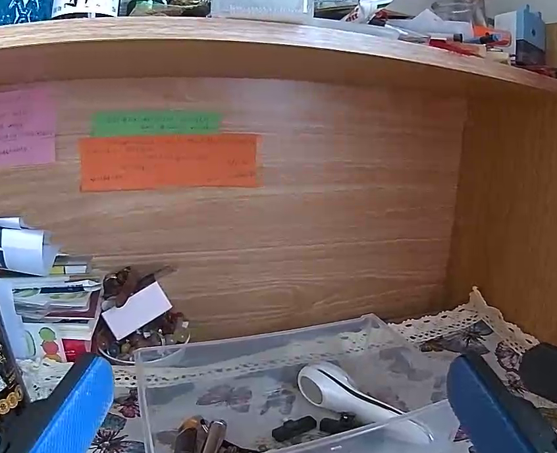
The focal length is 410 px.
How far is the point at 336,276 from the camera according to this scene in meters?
0.551

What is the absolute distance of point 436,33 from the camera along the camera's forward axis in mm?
303

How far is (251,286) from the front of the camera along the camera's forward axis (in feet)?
1.694

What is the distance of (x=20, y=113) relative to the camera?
0.373 meters

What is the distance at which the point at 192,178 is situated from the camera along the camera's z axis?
46.0 cm

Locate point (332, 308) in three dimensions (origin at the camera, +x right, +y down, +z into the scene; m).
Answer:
(0.076, 0.116, 0.562)

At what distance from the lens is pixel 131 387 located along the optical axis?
1.207 ft

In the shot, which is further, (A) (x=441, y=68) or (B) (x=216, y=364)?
(B) (x=216, y=364)

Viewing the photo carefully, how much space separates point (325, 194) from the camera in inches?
20.31

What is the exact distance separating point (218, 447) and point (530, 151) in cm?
48.2

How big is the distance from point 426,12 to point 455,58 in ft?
0.425

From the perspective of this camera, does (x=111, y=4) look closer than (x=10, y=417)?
Yes

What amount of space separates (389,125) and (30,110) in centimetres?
44.7

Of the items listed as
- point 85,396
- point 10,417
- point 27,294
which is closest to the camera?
point 85,396

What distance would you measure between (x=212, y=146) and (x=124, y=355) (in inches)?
9.92

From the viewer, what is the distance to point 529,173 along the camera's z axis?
1.440 feet

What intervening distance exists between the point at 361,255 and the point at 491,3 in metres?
0.431

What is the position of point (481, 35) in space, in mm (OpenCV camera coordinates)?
(187, -179, 312)

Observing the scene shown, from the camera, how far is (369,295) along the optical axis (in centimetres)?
57.7

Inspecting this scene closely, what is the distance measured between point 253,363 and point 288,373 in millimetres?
40

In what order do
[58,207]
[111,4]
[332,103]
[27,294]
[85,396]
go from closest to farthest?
1. [85,396]
2. [111,4]
3. [27,294]
4. [58,207]
5. [332,103]

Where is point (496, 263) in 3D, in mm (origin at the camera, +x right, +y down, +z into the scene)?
(303, 49, 502)
